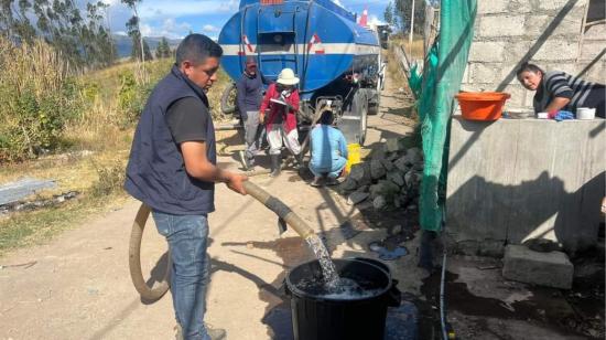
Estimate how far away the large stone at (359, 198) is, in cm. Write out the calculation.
Edge pixels: (347, 202), (369, 194)
Physical size ≈ 31.4 cm
Size in the image = √((369 − 347)² + (202 − 194)²) = 23 px
Focal length ≈ 440 px
Distance = focal length × physical size / size in the image = 440 × 31.4 / 23 = 600.7 cm
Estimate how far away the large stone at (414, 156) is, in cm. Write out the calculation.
Edge pixels: (414, 147), (414, 165)
Physical size ≈ 24.4 cm
Size in the image = 165 − 147 = 18 px
Distance = focal length × physical size / size in the image = 440 × 24.4 / 18 = 596.4 cm
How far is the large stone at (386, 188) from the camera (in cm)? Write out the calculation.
Edge pixels: (370, 188), (399, 188)
Physical size ≈ 37.4 cm
Size in the image = 399 − 370 = 29 px
Distance = focal length × physical size / size in the image = 440 × 37.4 / 29 = 567.4 cm
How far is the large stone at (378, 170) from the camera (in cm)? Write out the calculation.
Edge pixels: (377, 159), (377, 179)
Physical size ≈ 28.2 cm
Size in the image = 179 − 159 = 20 px
Distance = focal length × physical size / size in the image = 440 × 28.2 / 20 = 620.4 cm
